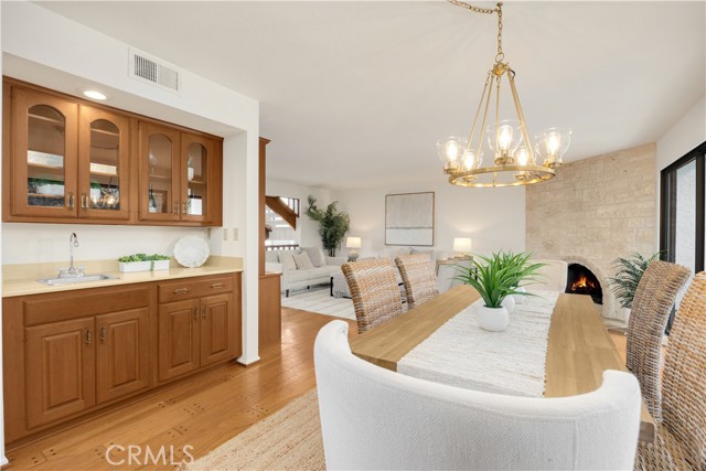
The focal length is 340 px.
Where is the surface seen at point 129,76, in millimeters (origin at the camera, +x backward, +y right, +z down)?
(-2066, -1366, -971)

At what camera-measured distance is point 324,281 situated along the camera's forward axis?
682 cm

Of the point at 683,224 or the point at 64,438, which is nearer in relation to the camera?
the point at 64,438

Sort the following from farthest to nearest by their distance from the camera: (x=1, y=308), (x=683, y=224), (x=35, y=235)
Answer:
1. (x=683, y=224)
2. (x=35, y=235)
3. (x=1, y=308)

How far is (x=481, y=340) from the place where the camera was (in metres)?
1.39

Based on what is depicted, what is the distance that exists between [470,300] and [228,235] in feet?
6.84

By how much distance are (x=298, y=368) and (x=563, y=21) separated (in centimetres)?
296

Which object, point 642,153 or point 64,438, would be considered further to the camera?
point 642,153

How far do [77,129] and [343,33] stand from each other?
5.86 feet

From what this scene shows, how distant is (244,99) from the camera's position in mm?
2807

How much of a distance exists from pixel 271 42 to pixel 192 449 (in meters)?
2.35

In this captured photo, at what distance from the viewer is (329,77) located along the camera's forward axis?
2439 mm

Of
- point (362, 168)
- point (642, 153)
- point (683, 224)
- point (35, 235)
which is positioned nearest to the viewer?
point (35, 235)

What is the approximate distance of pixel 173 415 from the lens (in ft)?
7.05

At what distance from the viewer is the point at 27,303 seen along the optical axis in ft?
5.82

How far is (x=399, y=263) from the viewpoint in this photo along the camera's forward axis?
229 cm

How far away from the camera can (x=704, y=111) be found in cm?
269

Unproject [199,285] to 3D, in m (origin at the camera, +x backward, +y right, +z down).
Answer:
(-2.60, -1.18, 0.38)

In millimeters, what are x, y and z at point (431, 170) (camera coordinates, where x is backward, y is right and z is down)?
(-5859, 1368, -1128)

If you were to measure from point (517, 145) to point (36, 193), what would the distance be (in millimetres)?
2790

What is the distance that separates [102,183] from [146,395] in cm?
149

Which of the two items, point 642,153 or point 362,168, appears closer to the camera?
point 642,153

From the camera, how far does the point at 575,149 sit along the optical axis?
14.3 ft
